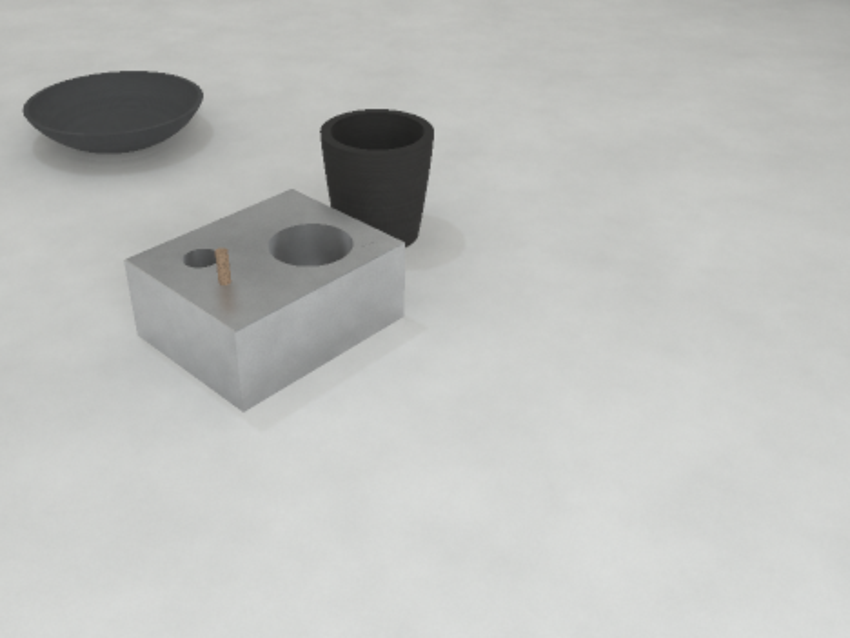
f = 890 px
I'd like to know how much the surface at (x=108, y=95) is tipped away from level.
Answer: 44 degrees
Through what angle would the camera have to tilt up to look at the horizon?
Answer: 35 degrees
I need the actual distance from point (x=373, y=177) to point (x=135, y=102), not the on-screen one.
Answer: 250 mm
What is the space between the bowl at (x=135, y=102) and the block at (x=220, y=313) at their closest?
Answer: 140 mm
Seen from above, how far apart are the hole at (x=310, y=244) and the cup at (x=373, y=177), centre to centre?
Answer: 85 mm
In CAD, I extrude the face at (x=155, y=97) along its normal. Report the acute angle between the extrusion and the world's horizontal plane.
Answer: 47 degrees
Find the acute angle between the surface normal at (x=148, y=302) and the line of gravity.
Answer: 90 degrees
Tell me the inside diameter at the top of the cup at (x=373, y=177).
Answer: 46 mm
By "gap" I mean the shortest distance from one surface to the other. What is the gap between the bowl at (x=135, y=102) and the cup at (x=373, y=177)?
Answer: 125 mm
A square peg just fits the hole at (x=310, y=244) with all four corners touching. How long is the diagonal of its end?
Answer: 37 mm
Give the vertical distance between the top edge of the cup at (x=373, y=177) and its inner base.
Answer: 54 mm
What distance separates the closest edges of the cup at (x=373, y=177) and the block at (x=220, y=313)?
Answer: 21 mm
